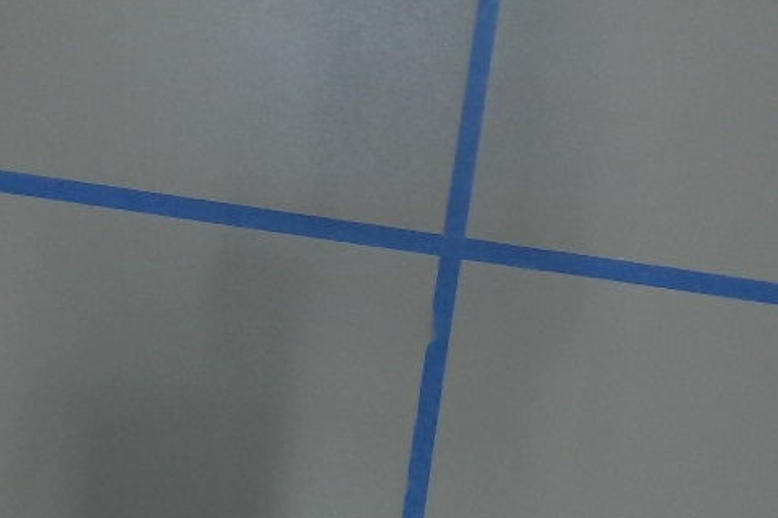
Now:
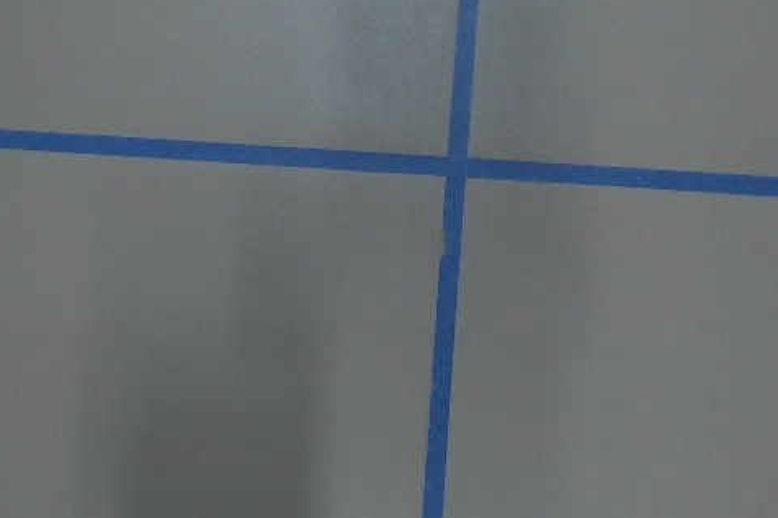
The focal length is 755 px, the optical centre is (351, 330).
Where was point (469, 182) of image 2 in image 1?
[465, 263]
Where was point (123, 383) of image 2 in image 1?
[66, 457]
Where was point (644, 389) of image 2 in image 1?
[633, 503]
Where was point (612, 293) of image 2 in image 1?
[607, 396]
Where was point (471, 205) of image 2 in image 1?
[464, 289]
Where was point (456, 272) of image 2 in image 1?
[443, 361]
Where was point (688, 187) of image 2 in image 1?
[696, 288]
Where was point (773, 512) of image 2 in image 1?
out of view
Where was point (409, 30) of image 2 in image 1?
[411, 91]
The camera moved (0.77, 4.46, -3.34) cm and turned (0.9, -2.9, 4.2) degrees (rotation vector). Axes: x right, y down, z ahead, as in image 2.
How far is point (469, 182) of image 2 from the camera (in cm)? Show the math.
In image 1: (465, 263)
Lens distortion: small
Without the rotation = (465, 263) rotated by (-0.9, 2.9, -4.2) degrees = (499, 265)
Shift in y = 265 - 182 = 83 px
Pixels from centre = 265 - 330 = -65 px
Depth = (focal length × move down - pixels from centre × move ahead) / shift = (755 × 4.46 - (-65) × (-3.34)) / 83 = (3367.3 - 217.1) / 83 = 3150.2 / 83 = 38.0 cm
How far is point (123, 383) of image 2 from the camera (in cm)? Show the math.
In image 1: (66, 457)
Lens distortion: small
Without the rotation = (66, 457) rotated by (-0.9, 2.9, -4.2) degrees = (118, 486)
Shift in y = 486 - 383 = 103 px
Pixels from centre = 486 - 330 = 156 px
Depth = (focal length × move down - pixels from centre × move ahead) / shift = (755 × 4.46 - 156 × (-3.34)) / 103 = (3367.3 - (-521.04)) / 103 = 3888.34 / 103 = 37.8 cm
